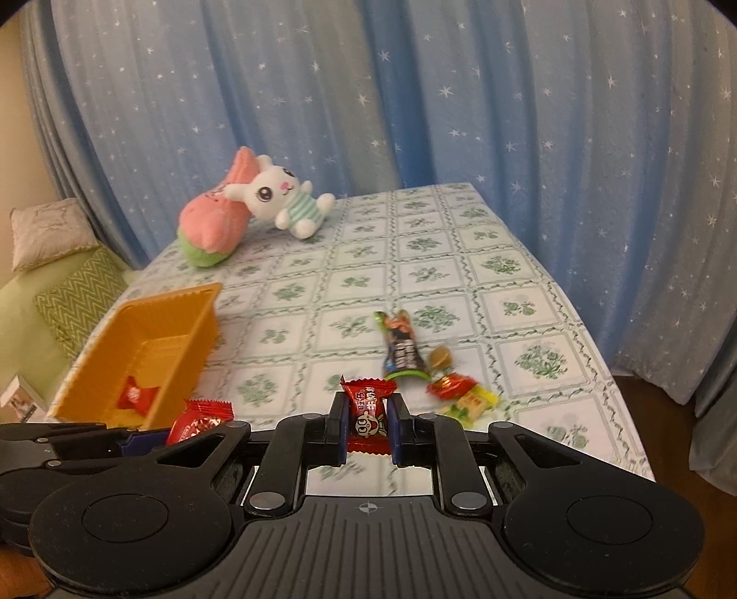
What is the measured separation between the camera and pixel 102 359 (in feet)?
1.309

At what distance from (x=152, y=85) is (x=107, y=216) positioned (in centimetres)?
68.5

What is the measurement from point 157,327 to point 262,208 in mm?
279

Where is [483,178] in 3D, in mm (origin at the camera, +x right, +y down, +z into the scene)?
(282, -340, 755)

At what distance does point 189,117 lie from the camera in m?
0.814

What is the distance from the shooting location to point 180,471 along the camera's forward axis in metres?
0.061

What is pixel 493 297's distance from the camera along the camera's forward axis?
40.6cm

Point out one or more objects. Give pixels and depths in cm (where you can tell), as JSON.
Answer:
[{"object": "small red candy", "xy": [369, 413], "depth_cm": 12.9}, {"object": "green cushioned seat", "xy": [60, 300]}]

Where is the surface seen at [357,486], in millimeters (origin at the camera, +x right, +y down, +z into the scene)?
(-9, 139, 261)

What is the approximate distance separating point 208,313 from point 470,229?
419mm

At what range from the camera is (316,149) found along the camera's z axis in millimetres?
824

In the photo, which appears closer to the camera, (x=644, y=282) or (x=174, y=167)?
(x=644, y=282)

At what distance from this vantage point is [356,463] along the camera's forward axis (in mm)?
278

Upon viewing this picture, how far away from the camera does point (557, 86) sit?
21.42 inches

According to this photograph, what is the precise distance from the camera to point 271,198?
0.581 m

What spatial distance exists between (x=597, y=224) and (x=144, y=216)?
1.601 m

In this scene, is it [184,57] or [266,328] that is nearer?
[266,328]

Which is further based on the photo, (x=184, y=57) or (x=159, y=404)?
(x=184, y=57)
